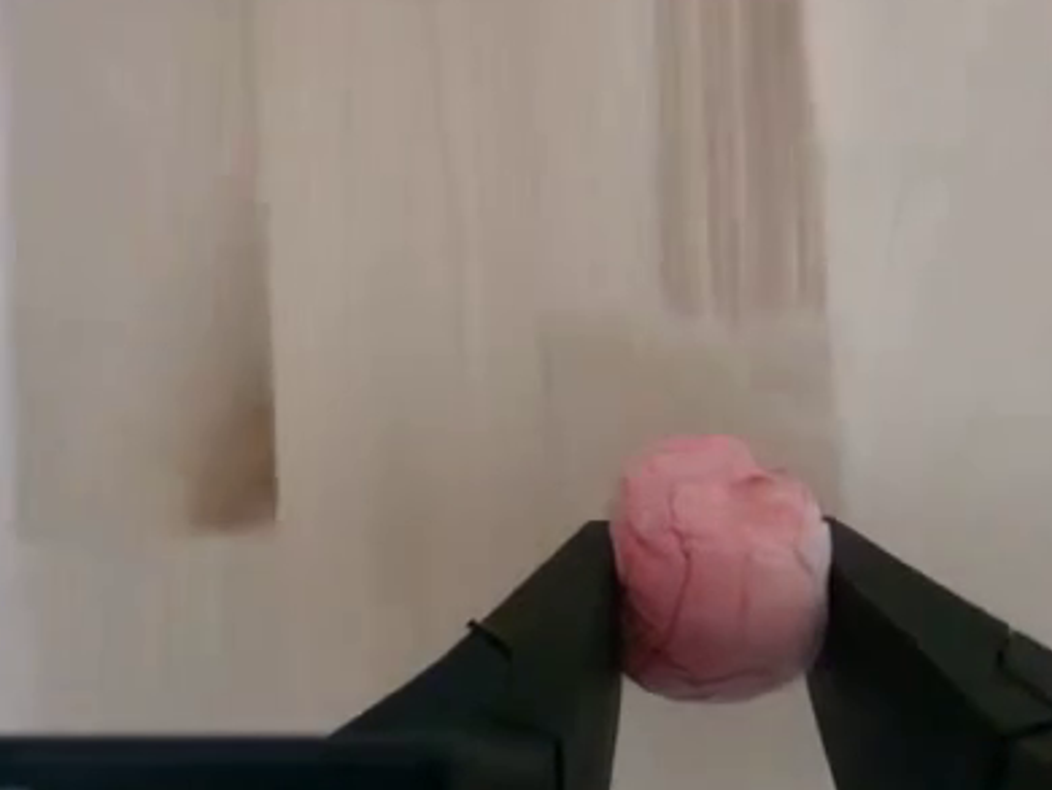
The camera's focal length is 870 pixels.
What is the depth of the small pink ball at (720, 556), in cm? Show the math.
True size ≈ 2.7 cm
Endpoints: (720, 438), (720, 699)
Size in pixels = 699 - 438 = 261 px
Distance = focal length * true size / size in pixels = 870 * 2.7 / 261 = 9.0 cm
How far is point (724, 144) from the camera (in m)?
0.14
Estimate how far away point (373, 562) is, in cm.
14.0
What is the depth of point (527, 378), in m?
0.14
